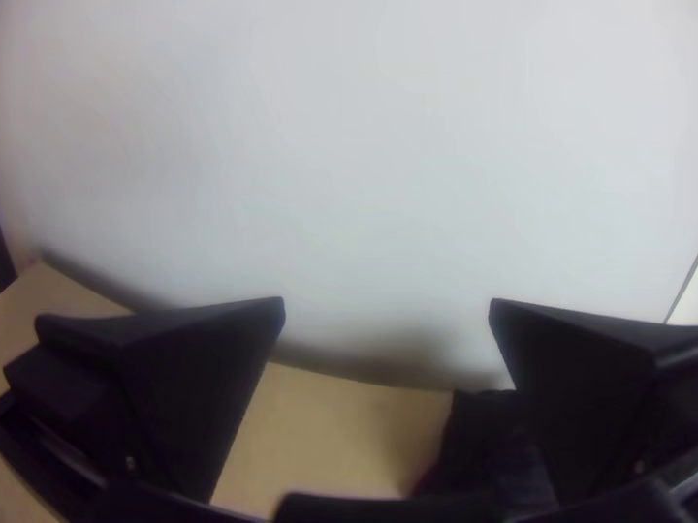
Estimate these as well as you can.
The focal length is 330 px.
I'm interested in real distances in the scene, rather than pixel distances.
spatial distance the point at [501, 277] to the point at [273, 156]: 399 mm
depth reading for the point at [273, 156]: 458 mm
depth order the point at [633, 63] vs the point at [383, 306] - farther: the point at [383, 306]
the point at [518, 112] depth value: 360 mm
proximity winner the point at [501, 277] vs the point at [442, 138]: the point at [442, 138]
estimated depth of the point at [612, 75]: 293 mm
